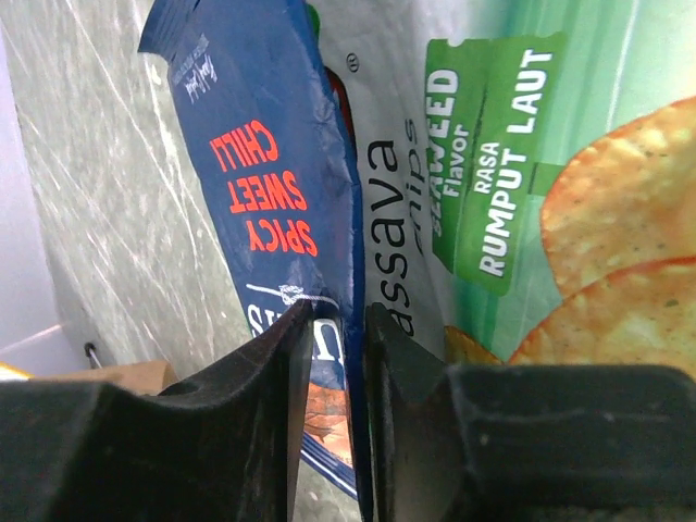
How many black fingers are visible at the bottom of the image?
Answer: Two fingers
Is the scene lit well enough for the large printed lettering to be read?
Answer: Yes, the scene is brightly lit and the large printed lettering is legible.
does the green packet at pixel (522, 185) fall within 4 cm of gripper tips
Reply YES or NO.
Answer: NO
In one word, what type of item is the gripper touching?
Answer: Packet
